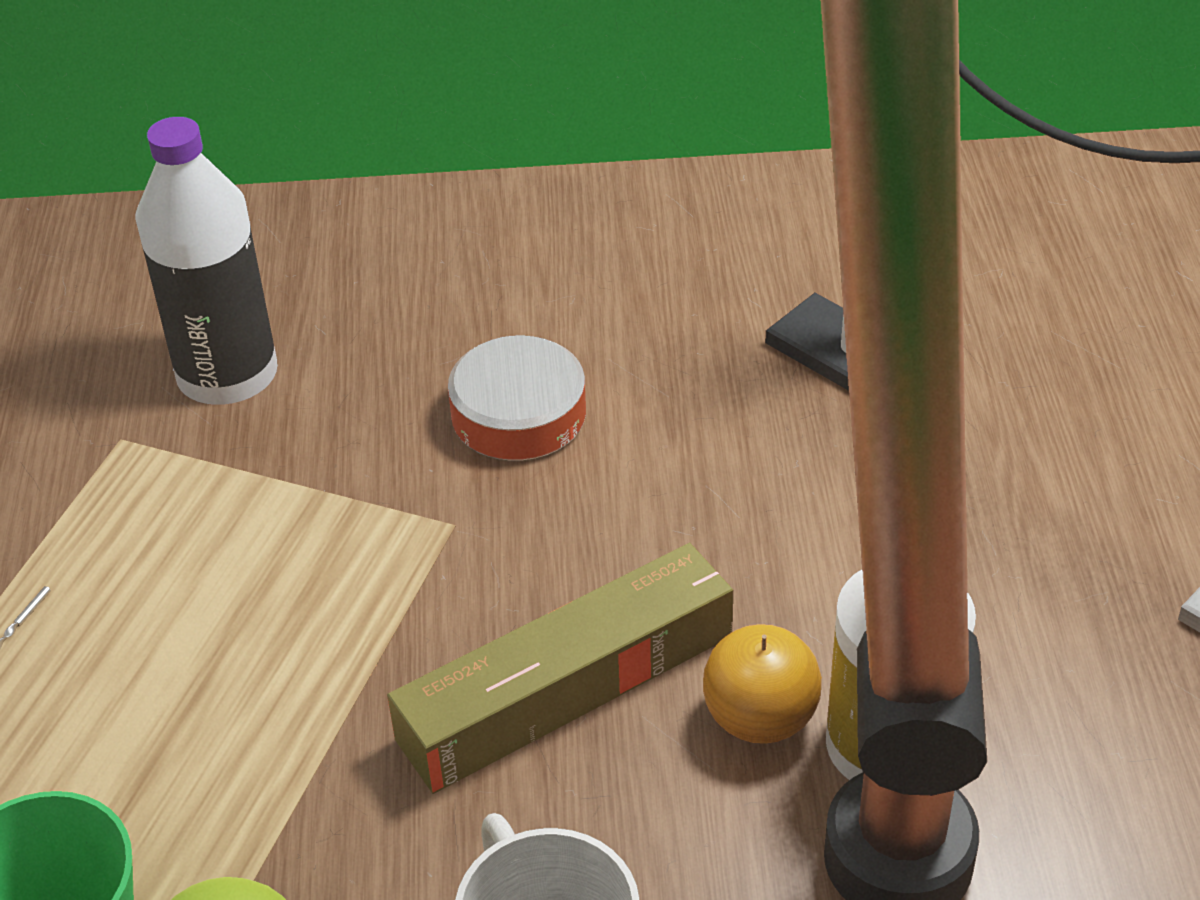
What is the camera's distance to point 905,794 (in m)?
0.893

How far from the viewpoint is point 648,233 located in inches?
53.32

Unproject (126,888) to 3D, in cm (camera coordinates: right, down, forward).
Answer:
(-22.1, 20.4, 90.4)

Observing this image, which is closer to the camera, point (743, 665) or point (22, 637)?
point (743, 665)

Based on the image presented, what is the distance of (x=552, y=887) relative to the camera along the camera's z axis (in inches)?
36.21

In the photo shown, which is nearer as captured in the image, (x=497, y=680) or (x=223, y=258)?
(x=497, y=680)

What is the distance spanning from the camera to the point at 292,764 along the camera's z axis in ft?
3.414

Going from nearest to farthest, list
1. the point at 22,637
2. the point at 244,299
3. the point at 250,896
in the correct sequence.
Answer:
the point at 250,896, the point at 22,637, the point at 244,299

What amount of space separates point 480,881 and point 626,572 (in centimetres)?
28.5

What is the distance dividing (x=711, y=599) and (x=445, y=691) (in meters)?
0.155

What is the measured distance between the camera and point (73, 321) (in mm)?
1306

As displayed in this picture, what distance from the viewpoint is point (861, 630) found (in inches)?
37.33

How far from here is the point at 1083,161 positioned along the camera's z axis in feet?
4.586

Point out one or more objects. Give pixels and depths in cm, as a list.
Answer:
- can (517, 398): 118.8 cm

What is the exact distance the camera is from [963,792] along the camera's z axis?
1016 millimetres

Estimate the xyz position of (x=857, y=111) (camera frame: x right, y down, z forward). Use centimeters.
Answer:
(8.6, -11.3, 64.6)

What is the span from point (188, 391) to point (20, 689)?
0.798 ft

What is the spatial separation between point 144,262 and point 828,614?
0.556 meters
